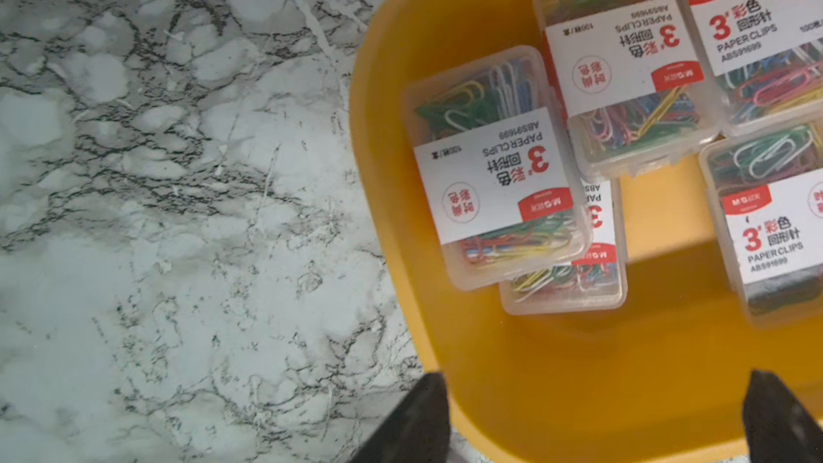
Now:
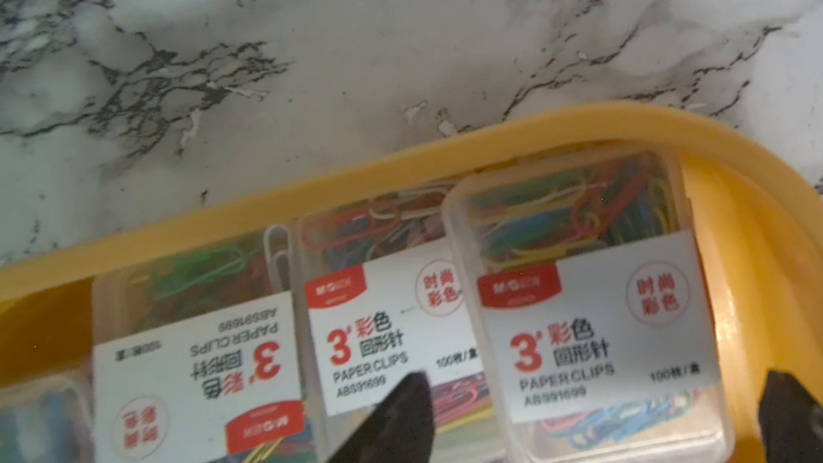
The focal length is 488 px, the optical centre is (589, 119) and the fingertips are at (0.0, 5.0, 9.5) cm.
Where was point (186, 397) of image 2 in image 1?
[619, 56]
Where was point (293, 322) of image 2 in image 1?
[681, 14]
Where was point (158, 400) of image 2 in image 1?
[600, 58]
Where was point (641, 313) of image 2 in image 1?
out of view
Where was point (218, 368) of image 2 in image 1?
[637, 39]
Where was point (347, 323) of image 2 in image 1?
[724, 10]
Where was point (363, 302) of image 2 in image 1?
out of view
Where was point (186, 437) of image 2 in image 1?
[625, 80]
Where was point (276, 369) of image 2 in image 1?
[677, 41]
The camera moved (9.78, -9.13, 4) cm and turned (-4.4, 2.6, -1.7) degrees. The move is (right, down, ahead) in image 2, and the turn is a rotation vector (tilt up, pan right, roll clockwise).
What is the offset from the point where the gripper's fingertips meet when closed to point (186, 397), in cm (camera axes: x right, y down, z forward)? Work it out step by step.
In image 1: (619, 56)
Lens distortion: small
Without the rotation = (619, 56) rotated by (4.4, -2.6, 1.7) degrees = (599, 18)
Shift in x = 599 - 186 = 413 px
Pixels from centre = 599 - 589 = 10 px
Depth = (focal length · move right - pixels from centre · move ahead) / shift = (488 · 9.78 - 10 · 4) / 413 = (4772.64 - 40) / 413 = 4732.64 / 413 = 11.5 cm
Right of the camera ≈ -9.6 cm
Down from the camera ≈ 6.1 cm
From the fingertips = (right, down, depth) - fingertips = (-9.6, 6.1, 11.5) - (0.0, 5.0, 9.5) = (-9.6, 1.1, 2.0) cm
Is that point where the fingertips would close? no
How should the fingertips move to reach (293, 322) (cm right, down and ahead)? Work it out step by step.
In image 1: (681, 14)
Lens distortion: small
Without the rotation = (681, 14) rotated by (4.4, -2.6, 1.7) degrees = (663, -22)
Shift in x = 663 - 293 = 370 px
Pixels from centre = 663 - 589 = 74 px
Depth = (focal length · move right - pixels from centre · move ahead) / shift = (488 · 9.78 - 74 · 4) / 370 = (4772.64 - 296) / 370 = 4476.64 / 370 = 12.1 cm
Right of the camera ≈ -7.4 cm
Down from the camera ≈ 4.7 cm
From the fingertips = (right, down, depth) - fingertips = (-7.4, 4.7, 12.1) - (0.0, 5.0, 9.5) = (-7.4, -0.3, 2.6) cm
Is that point where the fingertips would close? no
